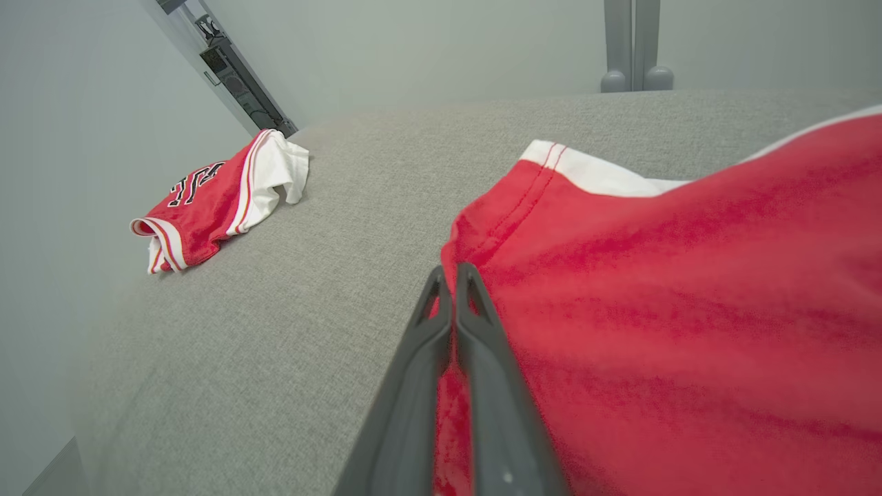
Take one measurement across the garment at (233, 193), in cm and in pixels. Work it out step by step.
True size: about 21.5 cm
Edge pixels: (149, 248), (304, 149)
Size in the image = sqrt((304 - 149)^2 + (248 - 149)^2) = 184 px
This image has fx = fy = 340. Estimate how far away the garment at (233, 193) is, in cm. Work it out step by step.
Depth = focal length * true size / size in the image = 340 * 21.5 / 184 = 39.7 cm
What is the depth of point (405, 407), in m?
0.064
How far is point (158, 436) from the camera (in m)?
0.226
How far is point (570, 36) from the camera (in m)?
0.546
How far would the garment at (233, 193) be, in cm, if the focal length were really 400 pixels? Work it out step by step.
Depth = focal length * true size / size in the image = 400 * 21.5 / 184 = 46.7 cm
